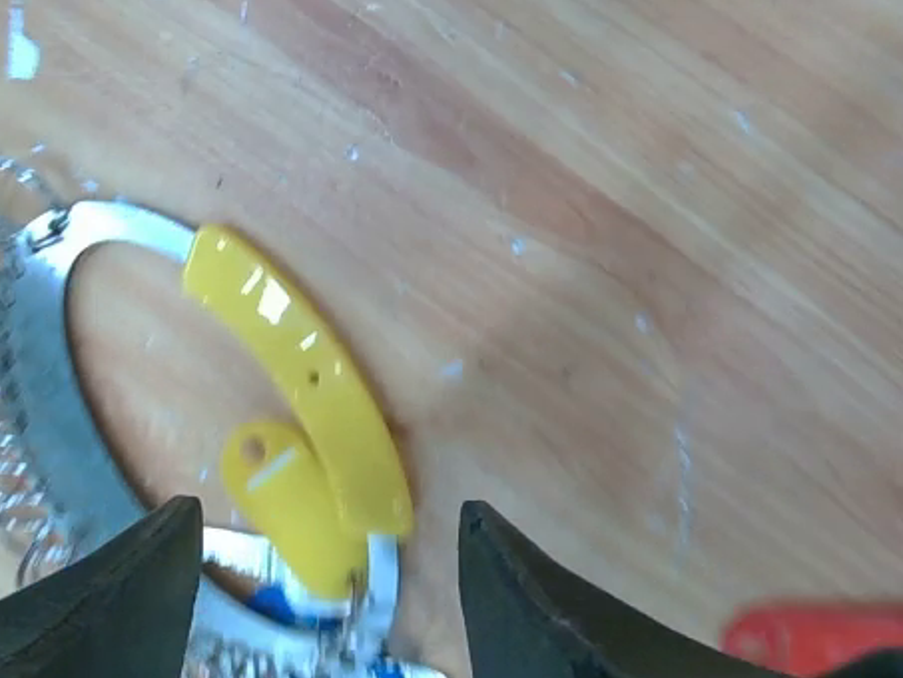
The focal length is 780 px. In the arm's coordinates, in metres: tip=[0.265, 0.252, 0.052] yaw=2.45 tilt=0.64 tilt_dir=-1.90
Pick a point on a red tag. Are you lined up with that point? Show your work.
Red tag: at (846, 639)
Where the gripper would land if lowered vertically: (365, 470)
Offset right in the image ≈ 0.104 m
Offset up in the image ≈ -0.028 m
Image right, in the arm's axes = (cos(yaw), sin(yaw)) = (cos(2.45), sin(2.45)) = (-0.770, 0.638)
Image up, in the arm's axes = (-sin(yaw), cos(yaw)) = (-0.638, -0.770)
Move = offset right × image right + offset up × image up = 0.104 × (-0.770, 0.638) + (-0.028) × (-0.638, -0.770) = (-0.062, 0.088) m
New position = tip + move = (0.265, 0.252) + (-0.062, 0.088) = (0.203, 0.340) m
Length of the move = √((-0.062)² + 0.088²) = 0.108 m
Lined up (within 0.02 m)? 0.108 ≥ 0.02, so no
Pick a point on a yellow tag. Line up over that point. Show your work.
Yellow tag: at (278, 507)
Where the gripper would land if lowered vertically: (365, 470)
Offset right in the image ≈ -0.022 m
Offset up in the image ≈ -0.011 m
Image right, in the arm's axes = (cos(yaw), sin(yaw)) = (cos(2.45), sin(2.45)) = (-0.770, 0.638)
Image up, in the arm's axes = (-sin(yaw), cos(yaw)) = (-0.638, -0.770)
Move = offset right × image right + offset up × image up = -0.022 × (-0.770, 0.638) + (-0.011) × (-0.638, -0.770) = (0.024, -0.006) m
New position = tip + move = (0.265, 0.252) + (0.024, -0.006) = (0.289, 0.246) m
Length of the move = √(0.024² + (-0.006)²) = 0.025 m
Lined up already (within 0.02 m)? 0.025 ≥ 0.02, so no
